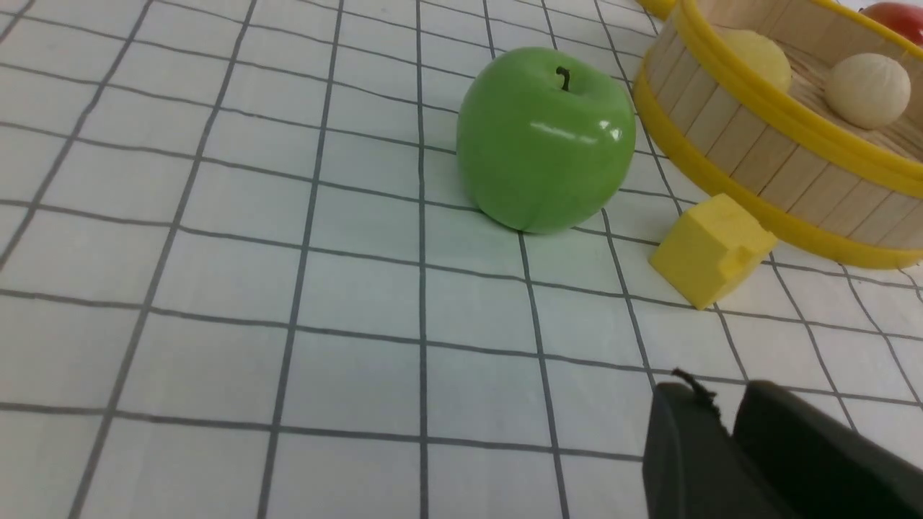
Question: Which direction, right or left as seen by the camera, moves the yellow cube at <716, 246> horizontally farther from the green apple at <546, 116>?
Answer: Right

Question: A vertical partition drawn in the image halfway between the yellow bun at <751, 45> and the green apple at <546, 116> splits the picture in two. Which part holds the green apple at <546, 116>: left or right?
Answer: Left

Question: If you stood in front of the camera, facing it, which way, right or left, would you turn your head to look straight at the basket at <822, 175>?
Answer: Left

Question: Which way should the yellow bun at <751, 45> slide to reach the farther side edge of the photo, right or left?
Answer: Left

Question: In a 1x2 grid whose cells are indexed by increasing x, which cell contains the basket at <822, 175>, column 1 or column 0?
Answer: Column 1

